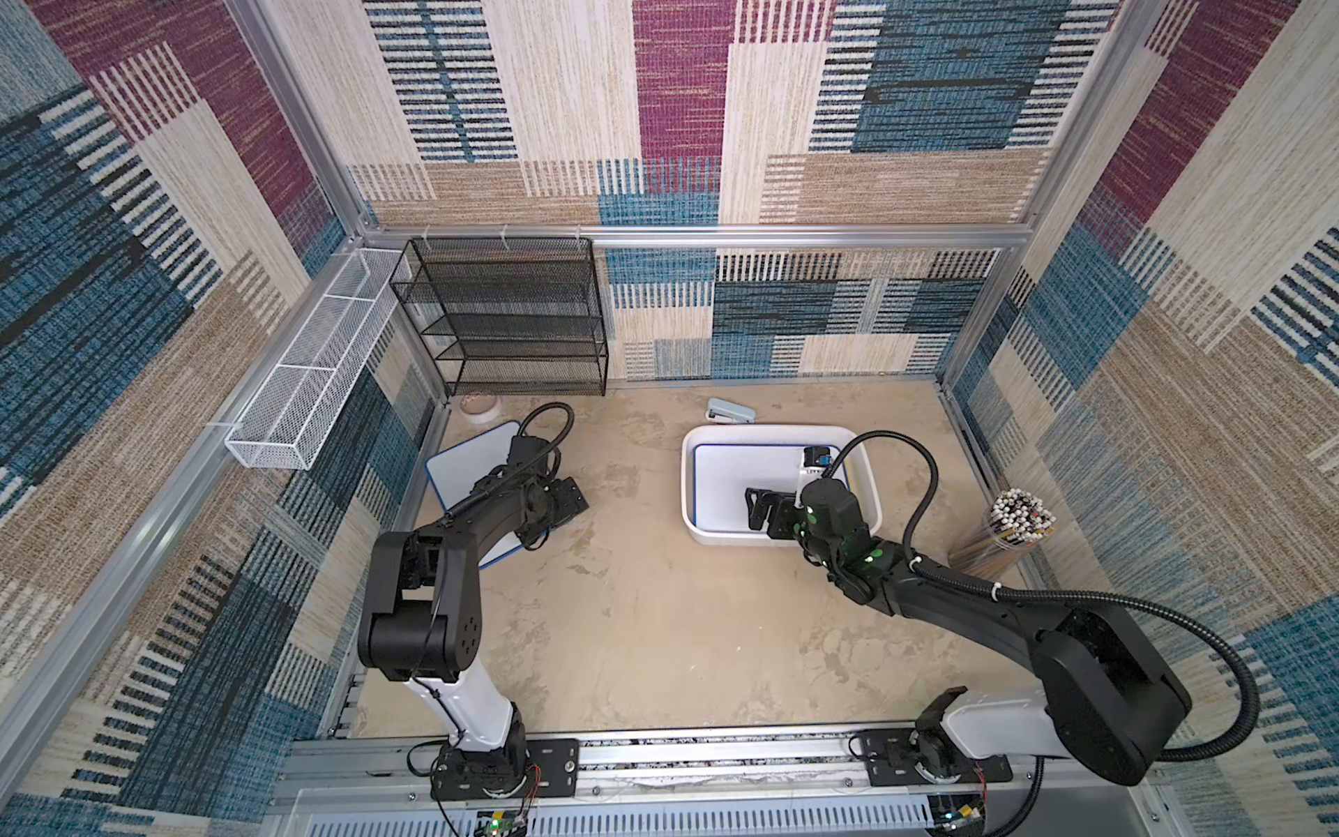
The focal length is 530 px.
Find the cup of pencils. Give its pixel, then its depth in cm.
(1015, 520), 78.9 cm
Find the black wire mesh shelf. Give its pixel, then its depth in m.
(497, 316), 1.118 m
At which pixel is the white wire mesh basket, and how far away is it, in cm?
(286, 422), 71.6 cm
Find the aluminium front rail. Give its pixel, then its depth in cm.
(683, 770), 75.8 cm
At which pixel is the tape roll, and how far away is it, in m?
(475, 406), 1.192 m
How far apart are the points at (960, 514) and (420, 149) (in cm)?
114.2
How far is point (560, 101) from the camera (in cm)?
79.8
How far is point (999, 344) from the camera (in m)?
1.085
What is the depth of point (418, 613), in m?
0.490
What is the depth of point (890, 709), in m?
0.806
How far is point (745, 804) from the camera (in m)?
0.732
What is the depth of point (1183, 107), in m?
0.680
